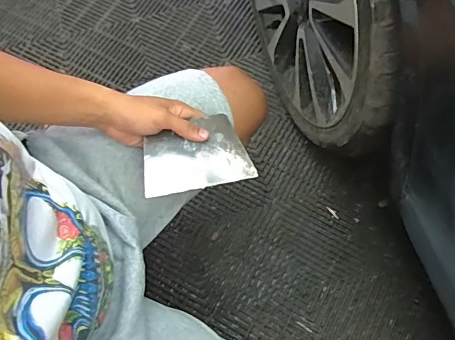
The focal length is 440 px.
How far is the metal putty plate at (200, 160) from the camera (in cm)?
57.9
